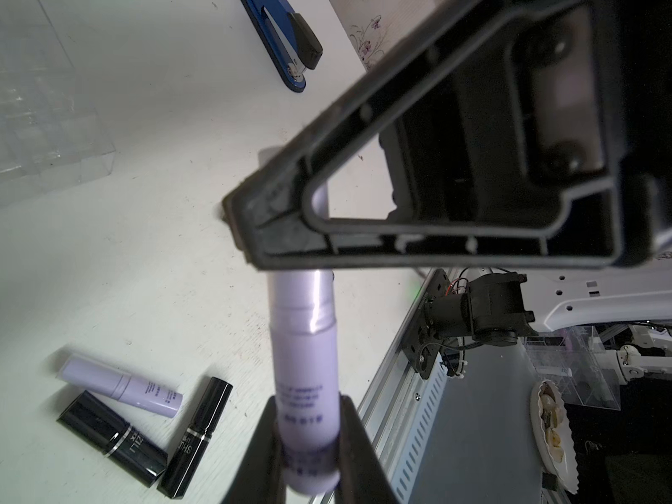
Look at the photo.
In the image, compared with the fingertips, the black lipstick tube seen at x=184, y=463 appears lower.
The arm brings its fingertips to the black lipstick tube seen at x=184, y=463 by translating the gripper 93 mm to the left, 136 mm down and 55 mm forward.
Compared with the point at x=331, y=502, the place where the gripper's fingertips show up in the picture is higher.
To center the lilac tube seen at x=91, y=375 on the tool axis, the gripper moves 149 mm to the left and 70 mm down.
